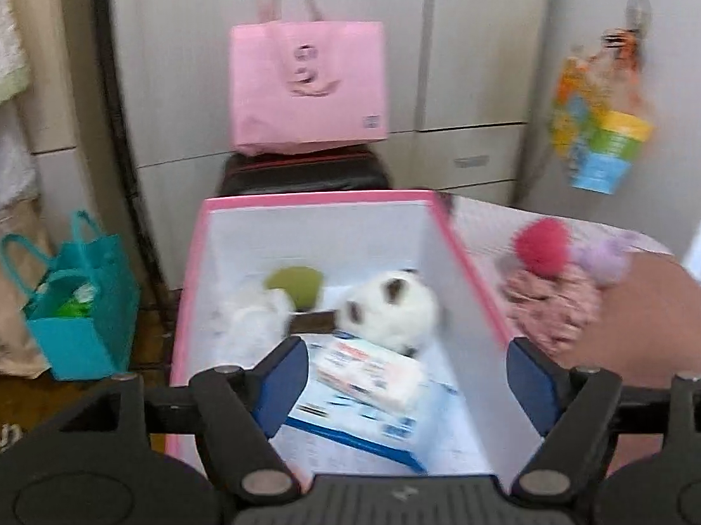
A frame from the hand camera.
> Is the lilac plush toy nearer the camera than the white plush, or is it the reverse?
The white plush
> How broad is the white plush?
7.5 centimetres
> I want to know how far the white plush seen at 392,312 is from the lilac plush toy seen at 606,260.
24.0 centimetres
